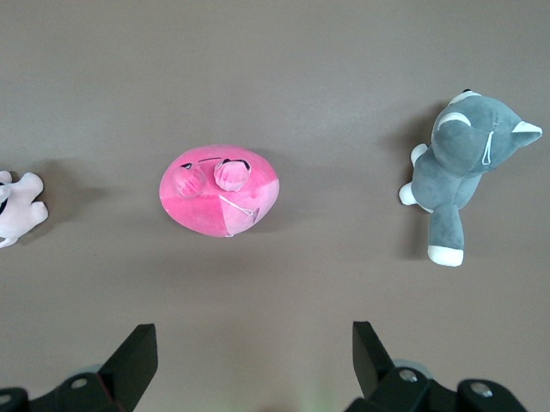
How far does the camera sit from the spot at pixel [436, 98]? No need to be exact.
about 58 cm
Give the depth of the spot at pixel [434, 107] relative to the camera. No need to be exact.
about 58 cm
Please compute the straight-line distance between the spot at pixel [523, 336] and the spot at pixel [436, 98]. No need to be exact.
about 50 cm
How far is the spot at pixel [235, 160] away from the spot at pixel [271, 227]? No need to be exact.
about 21 cm
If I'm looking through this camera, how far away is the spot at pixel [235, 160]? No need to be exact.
about 44 cm
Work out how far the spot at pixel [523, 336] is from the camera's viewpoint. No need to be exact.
about 65 cm
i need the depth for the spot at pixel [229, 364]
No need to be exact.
about 67 cm
